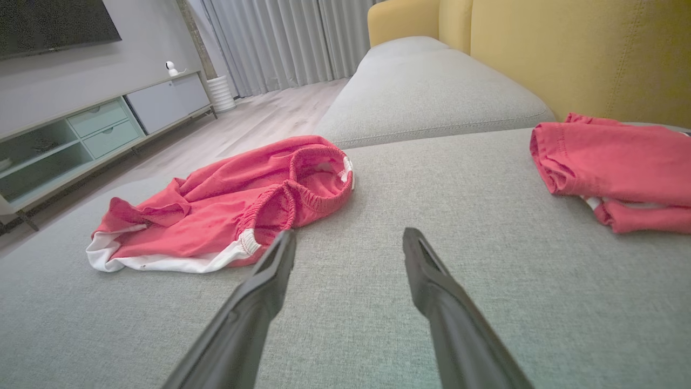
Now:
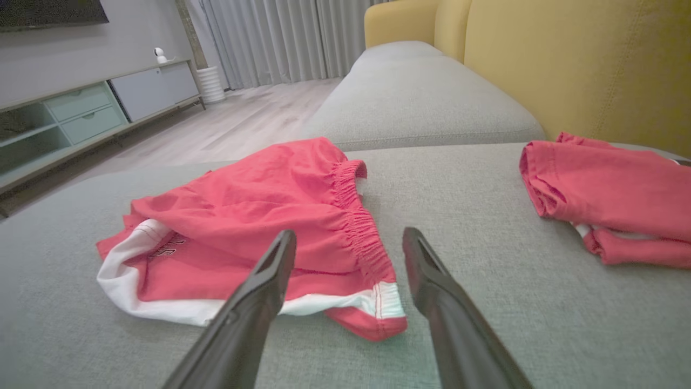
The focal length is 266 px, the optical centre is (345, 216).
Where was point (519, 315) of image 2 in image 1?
[534, 283]
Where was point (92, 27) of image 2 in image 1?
[106, 45]
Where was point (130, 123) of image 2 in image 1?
[147, 135]
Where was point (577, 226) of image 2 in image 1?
[588, 199]
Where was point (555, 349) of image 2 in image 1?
[570, 311]
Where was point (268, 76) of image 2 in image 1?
[276, 82]
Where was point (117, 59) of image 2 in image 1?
[132, 75]
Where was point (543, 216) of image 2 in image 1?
[554, 193]
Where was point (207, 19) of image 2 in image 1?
[214, 30]
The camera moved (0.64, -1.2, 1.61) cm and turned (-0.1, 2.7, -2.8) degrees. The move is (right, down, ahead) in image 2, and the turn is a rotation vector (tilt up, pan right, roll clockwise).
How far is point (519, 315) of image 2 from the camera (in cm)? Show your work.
Match in image 1: (534, 283)
Lens distortion: small
Corrected for the turn = (534, 283) rotated by (0.1, -2.7, 2.8) degrees = (512, 289)
Parallax in y = 289 - 315 = -26 px
Pixels from centre = 289 - 216 = 73 px
Depth = (focal length * move down - pixels from centre * move ahead) / parallax = (266 * (-1.2) - 73 * 1.61) / (-26) = (-319.2 - 117.53) / (-26) = -436.73 / (-26) = 16.8 cm
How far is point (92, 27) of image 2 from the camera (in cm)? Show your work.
Match in image 1: (106, 45)
Lens distortion: too large to triangulate
Depth ~ 191.7 cm
